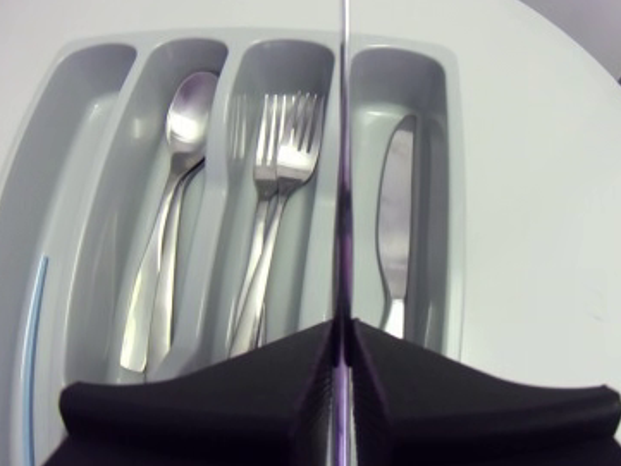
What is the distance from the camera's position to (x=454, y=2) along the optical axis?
0.307 m

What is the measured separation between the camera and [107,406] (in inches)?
1.58

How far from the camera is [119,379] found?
0.680ft

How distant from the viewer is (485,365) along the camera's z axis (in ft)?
0.669

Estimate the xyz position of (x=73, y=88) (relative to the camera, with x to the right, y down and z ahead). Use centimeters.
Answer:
(-18.3, -10.7, 24.3)

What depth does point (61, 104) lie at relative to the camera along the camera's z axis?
237mm

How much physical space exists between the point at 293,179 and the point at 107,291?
13.2 cm

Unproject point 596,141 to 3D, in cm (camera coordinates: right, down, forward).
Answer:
(23.2, -7.5, 25.2)

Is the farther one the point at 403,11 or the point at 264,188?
the point at 403,11

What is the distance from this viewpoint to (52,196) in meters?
0.244

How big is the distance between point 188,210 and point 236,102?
0.240ft

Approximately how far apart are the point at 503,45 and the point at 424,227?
20.6 cm

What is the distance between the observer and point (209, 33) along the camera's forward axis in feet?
0.723

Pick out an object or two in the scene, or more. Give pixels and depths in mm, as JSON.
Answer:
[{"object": "thin blue rod", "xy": [33, 310], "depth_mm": 221}, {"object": "spoon", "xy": [171, 200], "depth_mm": 238}]

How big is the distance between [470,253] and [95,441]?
0.741ft

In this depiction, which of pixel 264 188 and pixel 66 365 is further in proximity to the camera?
pixel 264 188

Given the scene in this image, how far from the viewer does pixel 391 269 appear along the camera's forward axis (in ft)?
0.713

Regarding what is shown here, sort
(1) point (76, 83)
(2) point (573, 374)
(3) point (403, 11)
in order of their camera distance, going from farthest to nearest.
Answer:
(3) point (403, 11), (1) point (76, 83), (2) point (573, 374)
